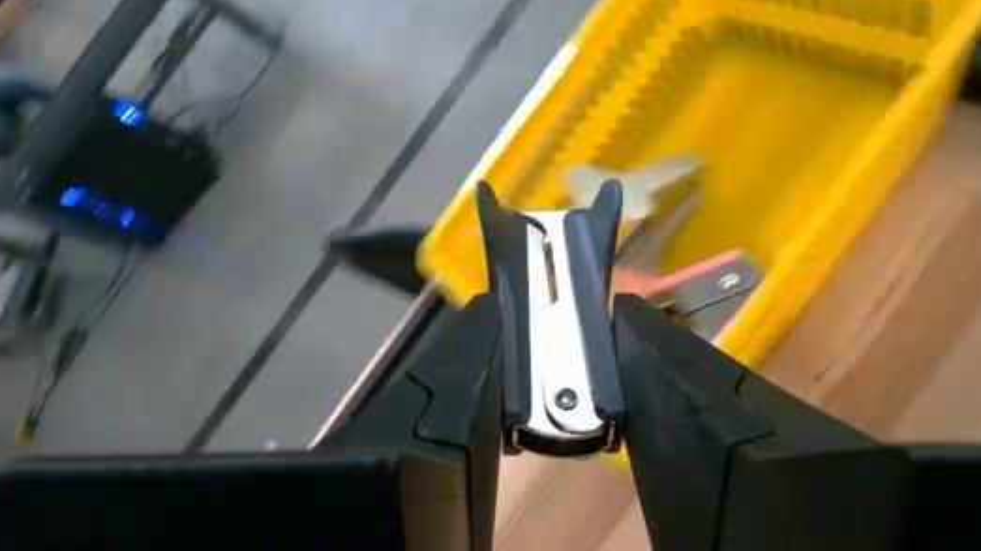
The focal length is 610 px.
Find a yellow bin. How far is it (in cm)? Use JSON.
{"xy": [771, 45], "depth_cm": 23.4}
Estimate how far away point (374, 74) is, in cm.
210.9
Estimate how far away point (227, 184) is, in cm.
243.2
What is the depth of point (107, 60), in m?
2.31
